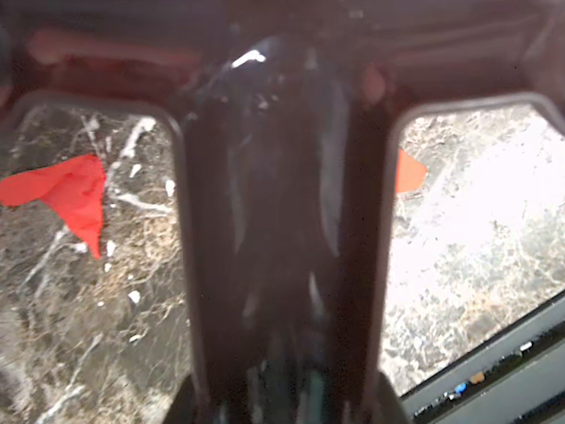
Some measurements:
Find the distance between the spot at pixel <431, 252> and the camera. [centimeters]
The depth is 27.2 cm.
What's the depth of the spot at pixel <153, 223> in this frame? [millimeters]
About 302 mm.
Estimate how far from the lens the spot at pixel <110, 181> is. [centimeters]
Maybe 30.1 cm.
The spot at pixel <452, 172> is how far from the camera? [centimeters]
The camera is 25.7 cm from the spot at pixel <452, 172>.
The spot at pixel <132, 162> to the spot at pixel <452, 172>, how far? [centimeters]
That's roughly 17.8 cm.
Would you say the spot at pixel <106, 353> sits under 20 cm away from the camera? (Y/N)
N.
